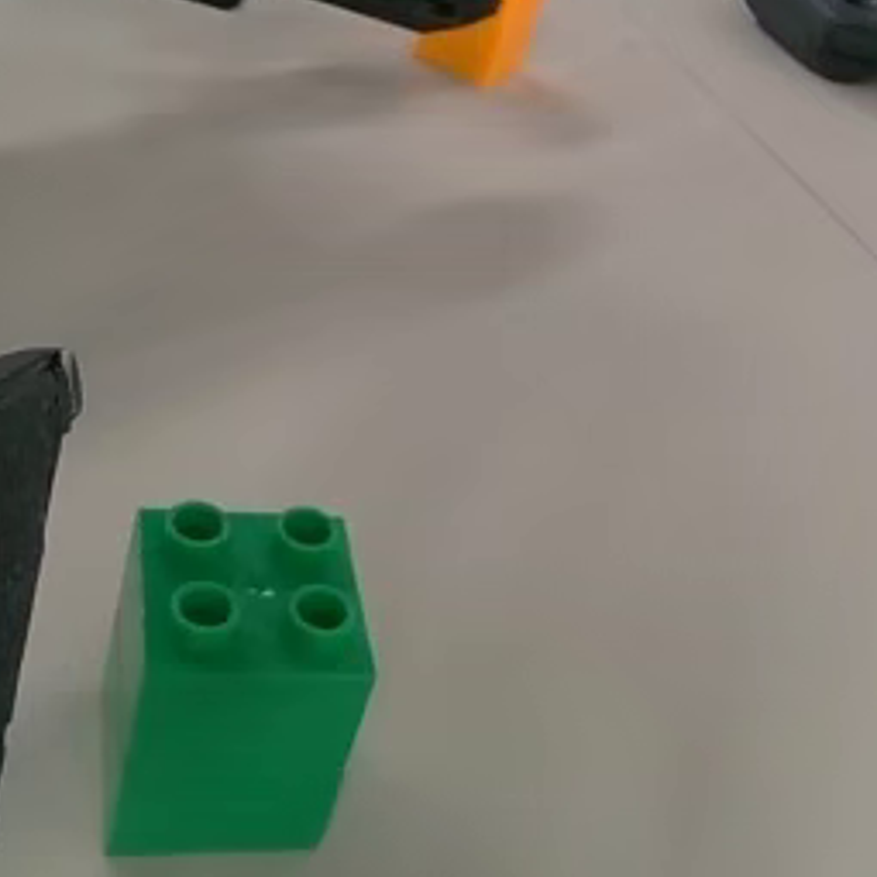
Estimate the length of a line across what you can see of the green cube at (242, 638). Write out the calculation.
Real span ≈ 4.9 cm
Edge pixels: (238, 850), (246, 510)
Span in pixels = √((246 - 238)² + (850 - 510)²) = 340 px
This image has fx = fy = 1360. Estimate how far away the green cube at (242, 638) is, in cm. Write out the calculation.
Distance from the camera = focal length · real span / span in pixels = 1360 · 4.9 / 340 = 19.6 cm
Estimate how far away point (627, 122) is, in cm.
47.9
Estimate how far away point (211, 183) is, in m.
0.36
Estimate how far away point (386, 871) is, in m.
0.20
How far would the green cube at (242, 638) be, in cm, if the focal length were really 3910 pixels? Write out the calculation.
Distance from the camera = focal length · real span / span in pixels = 3910 · 4.9 / 340 = 56.4 cm
